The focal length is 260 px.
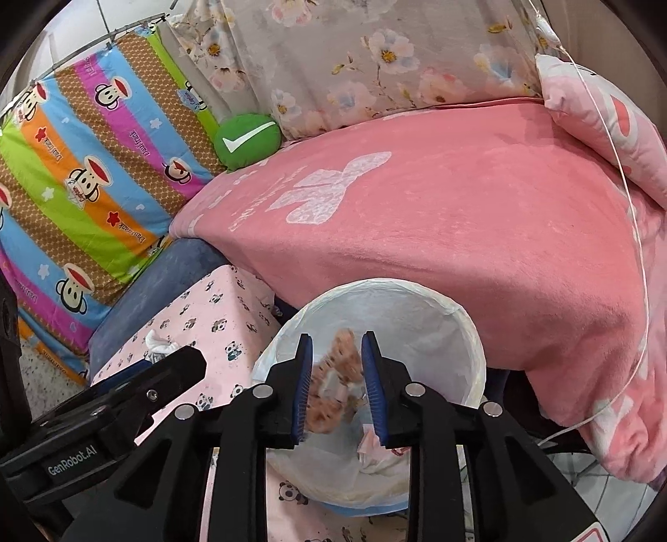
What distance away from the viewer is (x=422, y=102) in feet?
2.230

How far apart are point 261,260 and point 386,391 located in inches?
19.97

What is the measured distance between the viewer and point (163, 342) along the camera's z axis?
0.367 metres

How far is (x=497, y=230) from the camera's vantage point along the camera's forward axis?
0.249 metres

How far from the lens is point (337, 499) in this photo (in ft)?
0.487

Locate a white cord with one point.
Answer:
[632,209]

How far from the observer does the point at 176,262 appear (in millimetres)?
802

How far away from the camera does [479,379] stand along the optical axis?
0.583ft

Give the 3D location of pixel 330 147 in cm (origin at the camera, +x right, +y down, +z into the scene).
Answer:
(-1.5, -41.5, 73.4)

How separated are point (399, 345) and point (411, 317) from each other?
3.11 inches

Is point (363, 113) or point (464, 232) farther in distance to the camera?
point (363, 113)

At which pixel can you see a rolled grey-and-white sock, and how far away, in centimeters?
[161,344], 35.5 centimeters

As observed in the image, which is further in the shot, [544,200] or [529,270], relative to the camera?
[544,200]

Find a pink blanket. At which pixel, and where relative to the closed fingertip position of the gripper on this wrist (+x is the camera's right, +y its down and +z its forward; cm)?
(459, 217), offset (15.4, -11.5, 16.1)

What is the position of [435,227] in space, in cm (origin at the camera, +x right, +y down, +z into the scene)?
(12.4, -6.5, 29.6)

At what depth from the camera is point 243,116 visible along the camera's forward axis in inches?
42.26

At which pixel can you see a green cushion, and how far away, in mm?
[246, 140], 1074 mm

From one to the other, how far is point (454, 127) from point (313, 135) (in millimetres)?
758

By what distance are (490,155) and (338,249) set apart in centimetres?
31.3

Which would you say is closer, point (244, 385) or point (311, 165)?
point (244, 385)

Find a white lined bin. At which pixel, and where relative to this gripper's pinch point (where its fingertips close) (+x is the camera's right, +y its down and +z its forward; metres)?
[471, 329], offset (0.124, 0.009, 0.082)

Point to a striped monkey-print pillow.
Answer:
[84, 175]

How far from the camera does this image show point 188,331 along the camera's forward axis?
16.94 inches
